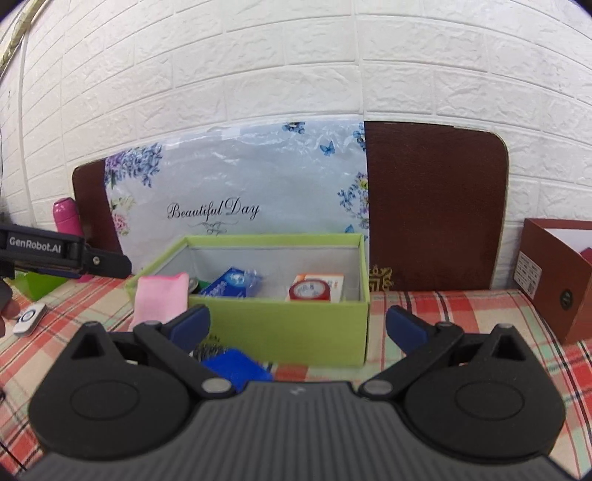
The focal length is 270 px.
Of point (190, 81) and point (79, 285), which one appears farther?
point (79, 285)

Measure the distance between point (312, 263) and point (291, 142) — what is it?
17.0cm

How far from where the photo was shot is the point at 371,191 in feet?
1.16

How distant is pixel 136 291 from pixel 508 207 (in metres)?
0.52

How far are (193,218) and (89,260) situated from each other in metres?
0.29

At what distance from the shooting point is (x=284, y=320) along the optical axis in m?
0.25

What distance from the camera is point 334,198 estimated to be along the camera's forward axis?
1.203 ft

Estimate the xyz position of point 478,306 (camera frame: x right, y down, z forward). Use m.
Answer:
(0.250, 0.093, 0.310)

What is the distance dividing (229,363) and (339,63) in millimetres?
383

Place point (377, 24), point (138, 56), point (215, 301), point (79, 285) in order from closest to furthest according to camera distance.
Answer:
point (215, 301) < point (377, 24) < point (138, 56) < point (79, 285)

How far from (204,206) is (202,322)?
32.7 cm

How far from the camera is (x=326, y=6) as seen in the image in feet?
0.94

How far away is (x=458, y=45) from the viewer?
266mm

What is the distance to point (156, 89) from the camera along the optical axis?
384mm

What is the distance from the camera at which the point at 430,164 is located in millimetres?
322

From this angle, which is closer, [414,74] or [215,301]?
[215,301]

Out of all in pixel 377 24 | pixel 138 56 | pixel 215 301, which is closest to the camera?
pixel 215 301

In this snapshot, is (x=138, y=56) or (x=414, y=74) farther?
(x=138, y=56)

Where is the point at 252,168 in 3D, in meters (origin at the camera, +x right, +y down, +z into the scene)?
(-0.062, -0.100, 0.376)

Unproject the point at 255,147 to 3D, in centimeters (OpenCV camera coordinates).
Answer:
(-5.7, -12.8, 36.5)

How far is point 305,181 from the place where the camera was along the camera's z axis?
0.37 metres

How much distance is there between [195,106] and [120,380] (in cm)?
43.2

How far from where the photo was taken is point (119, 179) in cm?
43.5
